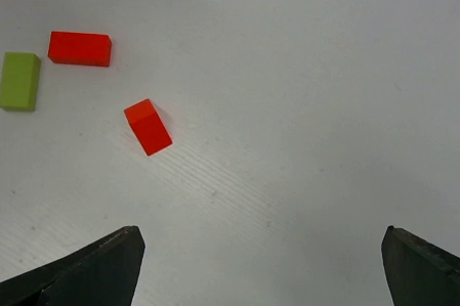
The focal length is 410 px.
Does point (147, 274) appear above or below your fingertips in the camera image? Point (147, 274) appears below the fingertips in the camera image.
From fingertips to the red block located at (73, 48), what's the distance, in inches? The red block located at (73, 48) is 11.5 inches away.
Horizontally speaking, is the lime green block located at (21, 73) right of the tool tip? No.
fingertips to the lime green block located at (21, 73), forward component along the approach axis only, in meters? 0.211 meters in the pointing direction.
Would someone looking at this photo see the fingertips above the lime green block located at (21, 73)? No.
